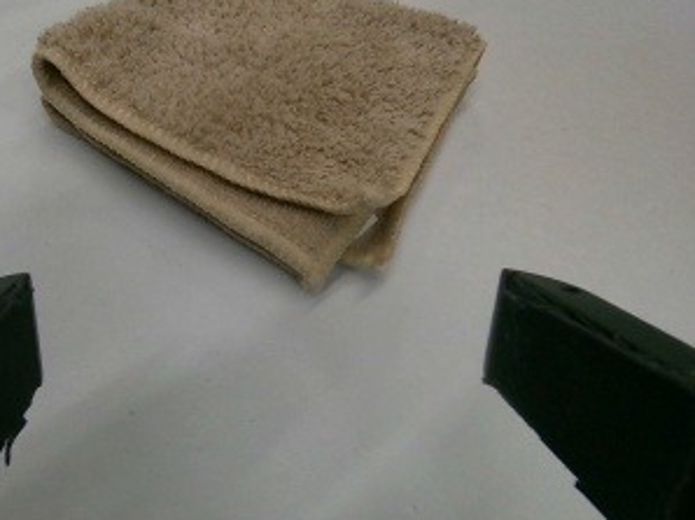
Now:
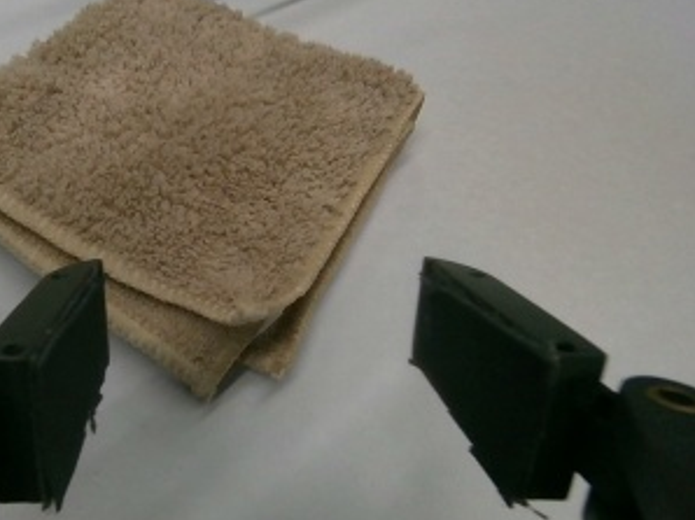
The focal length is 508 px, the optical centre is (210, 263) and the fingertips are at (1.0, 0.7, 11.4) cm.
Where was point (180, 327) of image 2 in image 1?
[294, 221]
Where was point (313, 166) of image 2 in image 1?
[392, 100]
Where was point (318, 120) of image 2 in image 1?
[393, 62]
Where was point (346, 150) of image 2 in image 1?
[421, 87]
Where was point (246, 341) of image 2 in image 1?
[350, 239]
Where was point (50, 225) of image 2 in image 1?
[164, 135]
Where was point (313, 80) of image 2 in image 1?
[386, 29]
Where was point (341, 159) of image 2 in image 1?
[418, 94]
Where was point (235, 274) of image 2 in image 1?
[338, 180]
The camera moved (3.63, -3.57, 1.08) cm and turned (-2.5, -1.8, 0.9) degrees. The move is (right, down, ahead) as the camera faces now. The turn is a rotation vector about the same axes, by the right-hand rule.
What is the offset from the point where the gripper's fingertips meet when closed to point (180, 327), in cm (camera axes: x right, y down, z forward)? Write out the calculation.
Same point in image 1: (294, 221)
Lens distortion: small
Without the rotation = (294, 221) rotated by (2.5, 1.8, -0.9) degrees = (310, 197)
Shift in x = 310 - 180 = 130 px
Pixels from centre = 310 - 210 = 100 px
Depth = (focal length × move right - pixels from centre × move ahead) / shift = (508 × 3.63 - 100 × 1.08) / 130 = (1844.04 - 108) / 130 = 1736.04 / 130 = 13.4 cm
Right of the camera = (x - centre x) × depth / focal length = (180 - 210) × 13.4 / 508 = -0.8 cm
Down from the camera = (y - centre y) × depth / focal length = (327 - 263) × 13.4 / 508 = 1.7 cm
Offset = (right, down, depth) - fingertips = (-0.8, 1.7, 13.4) - (1.0, 0.7, 11.4) = (-1.8, 1.0, 2.0) cm
Between the fingers? no
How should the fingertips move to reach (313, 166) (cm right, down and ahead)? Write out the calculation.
Same point in image 1: (392, 100)
Lens distortion: small
Without the rotation = (392, 100) rotated by (2.5, 1.8, -0.9) degrees = (410, 70)
Shift in x = 410 - 313 = 97 px
Pixels from centre = 410 - 210 = 200 px
Depth = (focal length × move right - pixels from centre × move ahead) / shift = (508 × 3.63 - 200 × 1.08) / 97 = (1844.04 - 216) / 97 = 1628.04 / 97 = 16.8 cm
Right of the camera = (x - centre x) × depth / focal length = (313 - 210) × 16.8 / 508 = 3.4 cm
Down from the camera = (y - centre y) × depth / focal length = (166 - 263) × 16.8 / 508 = -3.2 cm
Offset = (right, down, depth) - fingertips = (3.4, -3.2, 16.8) - (1.0, 0.7, 11.4) = (2.4, -3.9, 5.4) cm
Between the fingers? no
